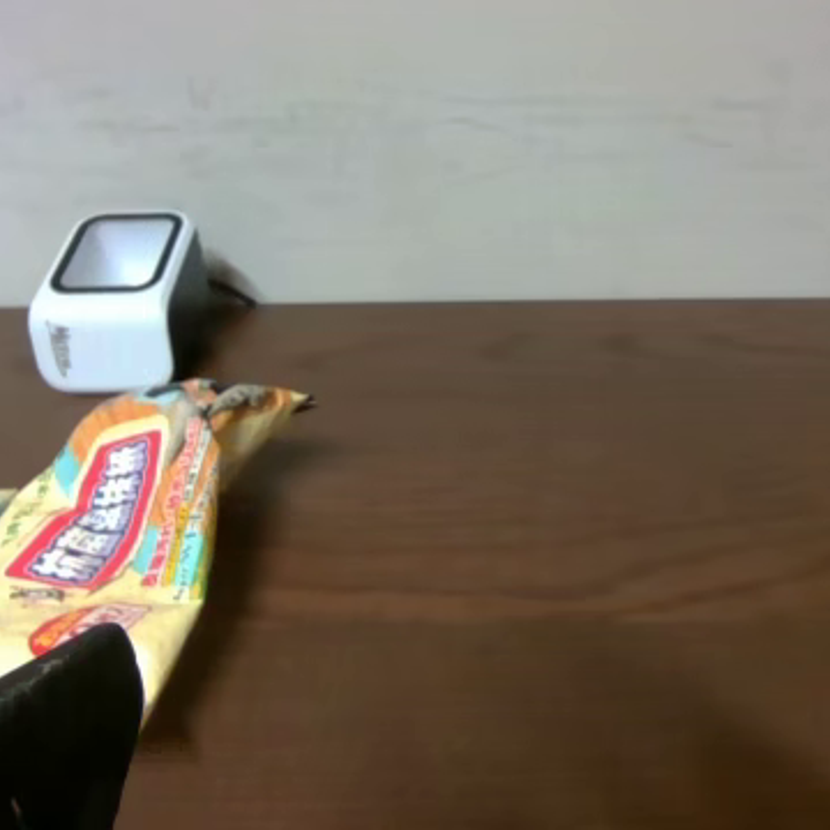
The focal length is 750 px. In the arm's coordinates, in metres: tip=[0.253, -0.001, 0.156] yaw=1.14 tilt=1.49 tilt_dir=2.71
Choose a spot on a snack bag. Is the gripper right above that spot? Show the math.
Snack bag: pixel (93, 552)
Where the gripper would land: below the image
Gap right in the image ≈ -0.173 m
Gap up in the image ≈ 0.173 m
Image right, in the arm's axes = (cos(yaw), sin(yaw)) = (cos(1.14), sin(1.14)) = (0.418, 0.909)
Image up, in the arm's axes = (-sin(yaw), cos(yaw)) = (-0.909, 0.418)
Move = gap right * image right + gap up * image up = -0.173 * (0.418, 0.909) + 0.173 * (-0.909, 0.418) = (-0.230, -0.085) m
Target = tip + move = (0.253, -0.001) + (-0.230, -0.085) = (0.023, -0.086) m
Distance to move = sqrt((-0.230)^2 + (-0.085)^2) = 0.245 m
Lined up (within 0.02 m)? 0.245 >= 0.02, so no
